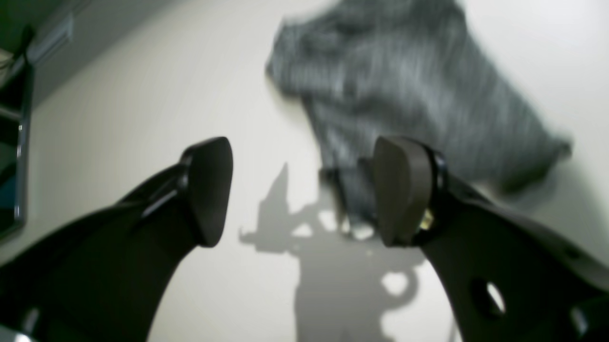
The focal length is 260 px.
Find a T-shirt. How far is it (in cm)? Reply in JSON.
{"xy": [408, 90], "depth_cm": 23.6}
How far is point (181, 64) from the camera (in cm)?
35.7
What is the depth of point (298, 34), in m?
0.284
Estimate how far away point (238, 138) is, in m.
0.299
